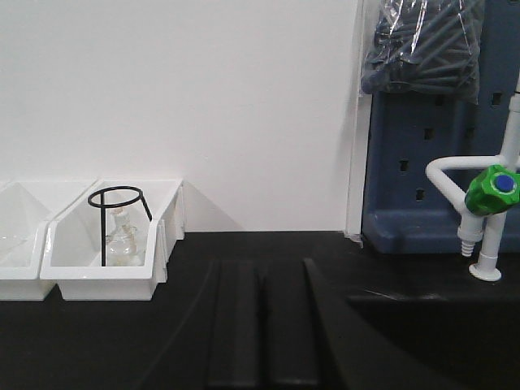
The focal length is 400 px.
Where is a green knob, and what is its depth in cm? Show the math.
Pixel: (491, 189)
Edges: (492, 165), (492, 214)
Size in pixels = 214 - 165 = 49 px
Real size: about 4.7 cm
Distance = focal length * real size / size in pixels = 400 * 4.7 / 49 = 38.4 cm
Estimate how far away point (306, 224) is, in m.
0.784
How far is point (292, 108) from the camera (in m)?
0.706
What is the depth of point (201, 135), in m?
0.723
